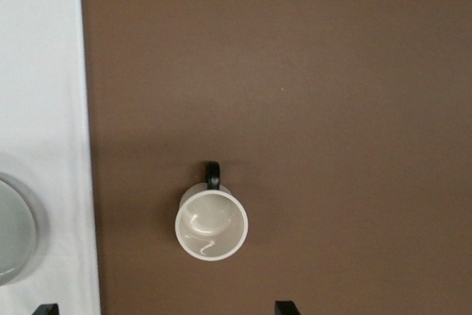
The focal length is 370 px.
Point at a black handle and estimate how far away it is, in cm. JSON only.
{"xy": [213, 170], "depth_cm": 51.6}
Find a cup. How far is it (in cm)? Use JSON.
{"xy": [211, 223], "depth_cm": 56.0}
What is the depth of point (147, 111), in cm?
53.3
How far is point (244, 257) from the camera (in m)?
0.57
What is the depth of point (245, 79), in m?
0.53
